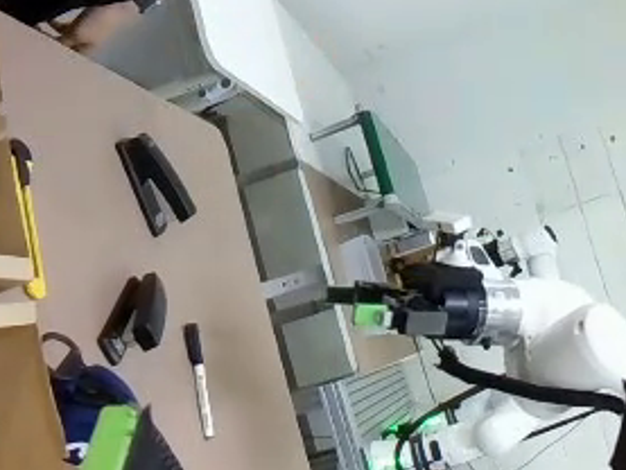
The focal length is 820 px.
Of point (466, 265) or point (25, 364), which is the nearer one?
point (25, 364)

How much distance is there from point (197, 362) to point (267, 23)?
1101 mm

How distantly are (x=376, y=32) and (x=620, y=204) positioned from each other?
1.247m

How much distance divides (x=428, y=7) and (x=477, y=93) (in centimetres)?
43.0

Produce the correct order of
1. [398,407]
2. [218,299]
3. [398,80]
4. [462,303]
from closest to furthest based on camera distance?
1. [462,303]
2. [218,299]
3. [398,407]
4. [398,80]

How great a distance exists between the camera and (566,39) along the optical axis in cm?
337.0

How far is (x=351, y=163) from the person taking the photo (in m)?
2.243

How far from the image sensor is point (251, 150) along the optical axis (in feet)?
9.749

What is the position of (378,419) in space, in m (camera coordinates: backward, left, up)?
(-2.276, -0.182, -0.522)

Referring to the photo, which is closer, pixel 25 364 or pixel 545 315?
pixel 25 364

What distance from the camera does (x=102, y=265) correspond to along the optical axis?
82.5cm

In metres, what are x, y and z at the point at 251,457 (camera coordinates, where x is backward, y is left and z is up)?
(-1.030, 0.080, -0.287)

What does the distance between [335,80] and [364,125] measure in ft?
1.292

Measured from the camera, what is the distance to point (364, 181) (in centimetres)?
220.7

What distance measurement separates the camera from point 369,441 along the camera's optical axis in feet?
6.971

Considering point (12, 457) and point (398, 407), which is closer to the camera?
point (12, 457)

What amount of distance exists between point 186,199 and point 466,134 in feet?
8.388

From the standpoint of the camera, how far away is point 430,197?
3377mm

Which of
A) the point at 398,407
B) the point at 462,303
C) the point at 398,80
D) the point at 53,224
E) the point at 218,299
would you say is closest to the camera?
the point at 53,224

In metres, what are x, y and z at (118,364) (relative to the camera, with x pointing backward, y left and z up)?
(-0.801, 0.195, -0.131)

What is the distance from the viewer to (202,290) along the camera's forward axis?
1055 mm

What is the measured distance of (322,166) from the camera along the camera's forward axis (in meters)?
2.139

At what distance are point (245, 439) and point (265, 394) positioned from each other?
0.130m
